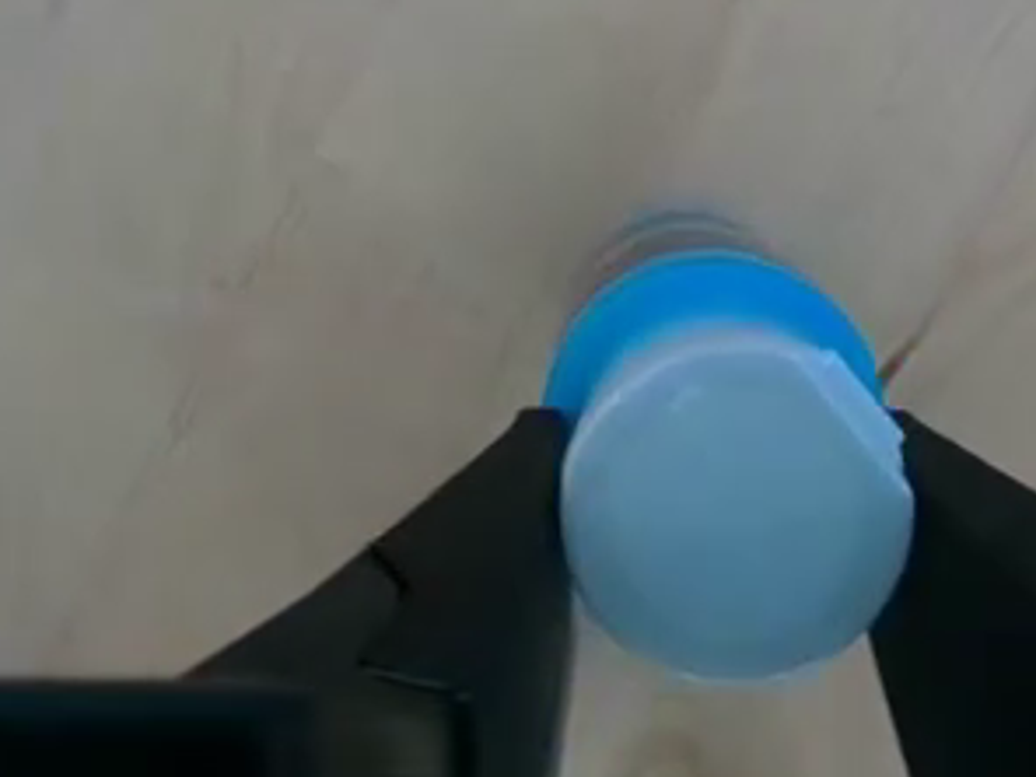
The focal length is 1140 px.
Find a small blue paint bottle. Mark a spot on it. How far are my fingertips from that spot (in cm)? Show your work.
Where the fingertips would meet: pixel (710, 461), depth ~ 11.0 cm
Small blue paint bottle: pixel (726, 446), depth ~ 8.7 cm
Forward = object depth - fingertip depth = 8.7 - 11.0 = -2.3 cm
Right of the fingertips ~ -0.1 cm
Down from the fingertips ~ -0.5 cm
Total distance = sqrt(forward**2 + right**2 + down**2) = sqrt((-2.3)**2 + (-0.1)**2 + (-0.5)**2) = 2.4 cm
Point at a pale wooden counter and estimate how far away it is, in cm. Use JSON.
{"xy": [36, 78], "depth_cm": 18.2}
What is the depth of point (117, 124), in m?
0.183
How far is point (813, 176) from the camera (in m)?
0.180
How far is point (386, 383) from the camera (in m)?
0.187
